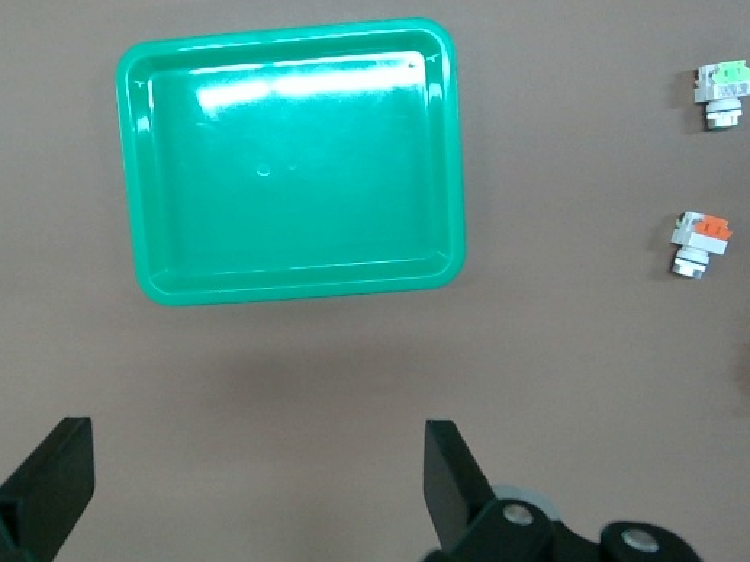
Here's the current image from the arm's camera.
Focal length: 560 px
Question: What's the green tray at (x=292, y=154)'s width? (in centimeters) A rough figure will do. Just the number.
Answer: 33

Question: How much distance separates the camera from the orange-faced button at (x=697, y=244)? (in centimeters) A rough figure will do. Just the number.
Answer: 55

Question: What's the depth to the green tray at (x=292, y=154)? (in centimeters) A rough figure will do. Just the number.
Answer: 58

